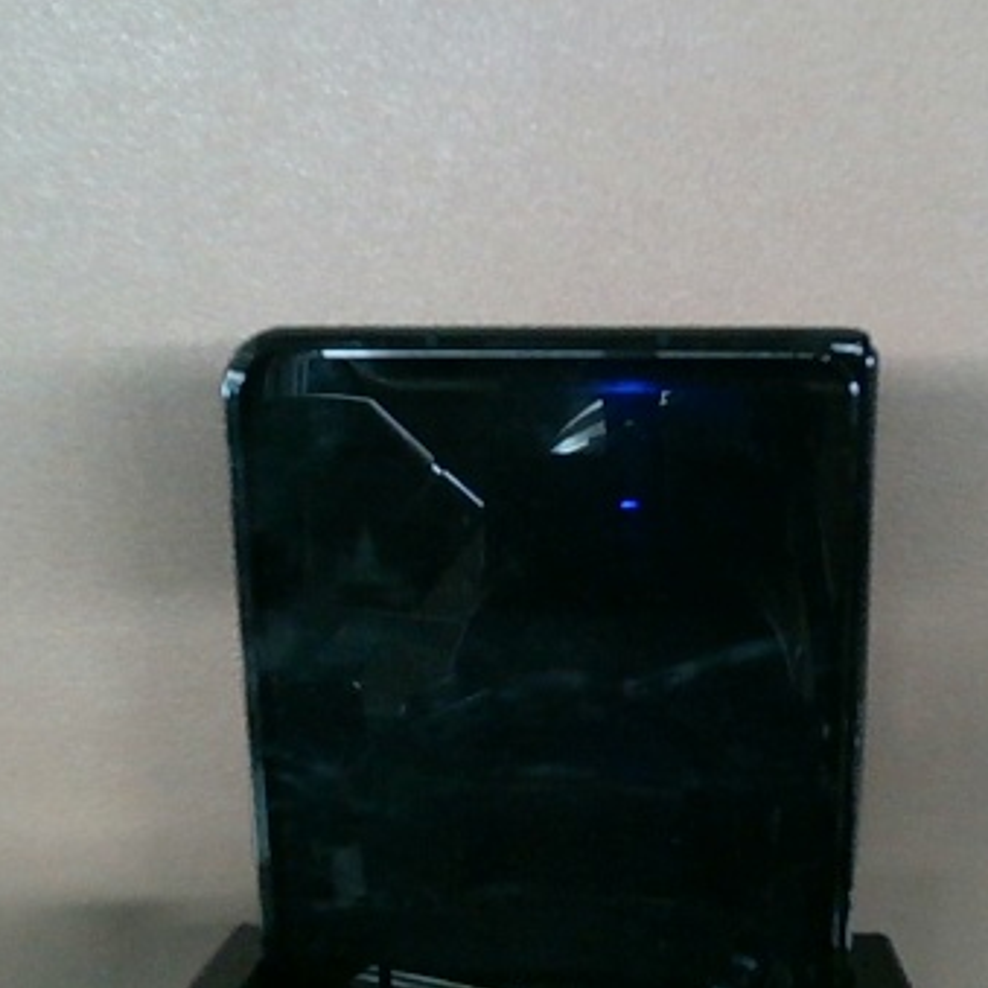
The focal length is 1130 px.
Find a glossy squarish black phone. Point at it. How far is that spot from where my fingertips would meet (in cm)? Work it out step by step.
Where the fingertips would meet: at (561, 973), depth ≈ 16.4 cm
Glossy squarish black phone: at (555, 563), depth ≈ 12.2 cm
Forward = object depth - fingertip depth = 12.2 - 16.4 = -4.2 cm
Right of the fingertips ≈ 0.2 cm
Down from the fingertips ≈ -6.0 cm
Straight-line distance = √(forward² + right² + down²) = √((-4.2)² + 0.2² + (-6.0)²) = 7.3 cm
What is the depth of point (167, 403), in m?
0.14
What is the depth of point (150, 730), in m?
0.15
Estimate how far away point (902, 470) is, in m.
0.16
